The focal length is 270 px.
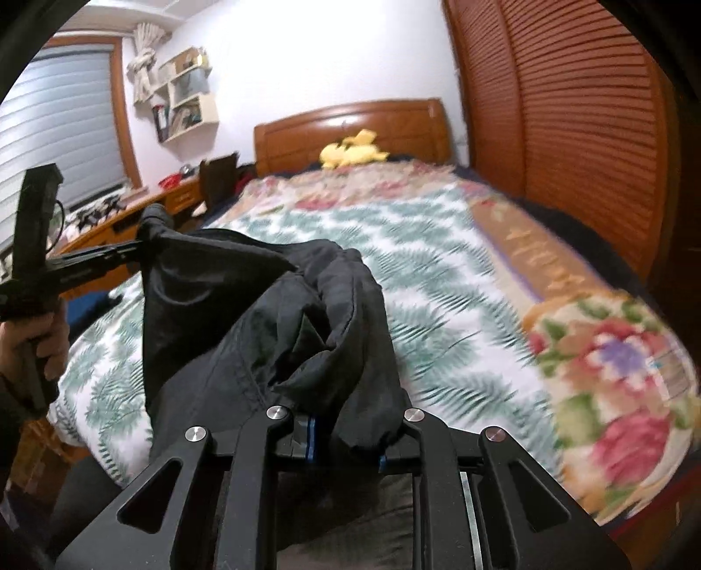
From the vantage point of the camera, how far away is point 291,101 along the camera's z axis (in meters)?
1.677

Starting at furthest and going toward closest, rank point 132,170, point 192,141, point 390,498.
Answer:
1. point 192,141
2. point 132,170
3. point 390,498

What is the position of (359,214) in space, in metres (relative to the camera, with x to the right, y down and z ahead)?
(0.054, -0.254, 0.875)

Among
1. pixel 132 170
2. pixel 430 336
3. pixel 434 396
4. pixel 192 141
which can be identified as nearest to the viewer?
pixel 434 396

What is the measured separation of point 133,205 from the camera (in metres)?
1.259

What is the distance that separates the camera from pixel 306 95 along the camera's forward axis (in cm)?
163.9

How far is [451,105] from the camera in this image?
1.525 metres

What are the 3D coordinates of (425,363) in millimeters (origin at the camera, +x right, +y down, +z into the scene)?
(98, 87, 302)

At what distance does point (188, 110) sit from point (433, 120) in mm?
1937

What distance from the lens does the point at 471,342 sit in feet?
1.022

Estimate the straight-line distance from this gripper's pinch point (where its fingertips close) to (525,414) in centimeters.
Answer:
19.6

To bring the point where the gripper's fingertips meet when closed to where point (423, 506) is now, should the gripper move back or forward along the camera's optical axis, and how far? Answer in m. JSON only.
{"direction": "back", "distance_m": 0.085}

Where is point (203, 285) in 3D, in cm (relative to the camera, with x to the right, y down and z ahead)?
(-10.1, -0.4, 17.6)

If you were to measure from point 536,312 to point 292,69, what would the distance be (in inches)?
86.74

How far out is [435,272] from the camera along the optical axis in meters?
0.478

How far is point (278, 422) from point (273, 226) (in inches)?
35.84

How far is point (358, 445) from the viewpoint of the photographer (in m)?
0.072

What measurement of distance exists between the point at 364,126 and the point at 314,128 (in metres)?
0.371

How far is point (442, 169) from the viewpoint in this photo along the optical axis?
138.3cm

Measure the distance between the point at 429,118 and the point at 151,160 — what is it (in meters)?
2.231

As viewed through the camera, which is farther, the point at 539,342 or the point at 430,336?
the point at 430,336

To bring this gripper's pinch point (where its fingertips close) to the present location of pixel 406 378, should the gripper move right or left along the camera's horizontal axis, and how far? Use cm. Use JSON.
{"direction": "right", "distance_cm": 7.1}

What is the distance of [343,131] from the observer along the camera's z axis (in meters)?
1.676

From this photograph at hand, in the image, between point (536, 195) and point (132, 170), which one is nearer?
point (536, 195)

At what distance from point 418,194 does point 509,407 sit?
90.1 cm

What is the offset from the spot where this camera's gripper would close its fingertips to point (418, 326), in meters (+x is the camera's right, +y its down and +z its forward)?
(0.104, 0.014, 0.234)

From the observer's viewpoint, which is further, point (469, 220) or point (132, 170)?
point (132, 170)
